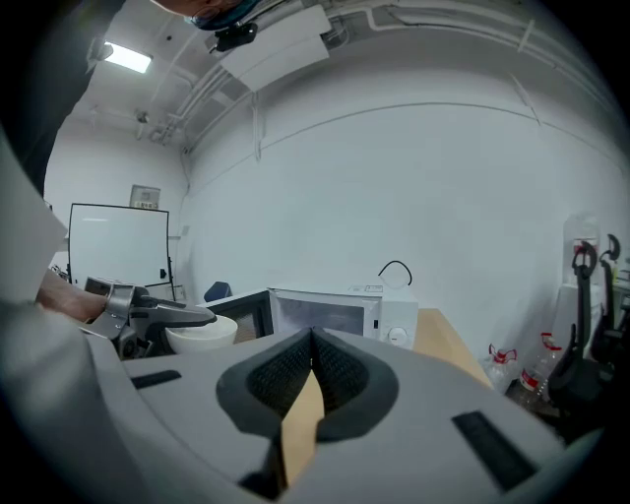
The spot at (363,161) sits 0.83 meters from the camera.
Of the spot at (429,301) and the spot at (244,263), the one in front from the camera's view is the spot at (429,301).
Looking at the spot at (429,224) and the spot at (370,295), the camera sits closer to the spot at (370,295).
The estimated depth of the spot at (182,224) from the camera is 1.84 meters.
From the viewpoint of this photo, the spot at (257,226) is 1.19 meters away.
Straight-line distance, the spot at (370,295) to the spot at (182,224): 2.71 meters.
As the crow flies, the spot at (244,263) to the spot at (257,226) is 0.36 meters.
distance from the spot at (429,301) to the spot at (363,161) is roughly 0.93 meters
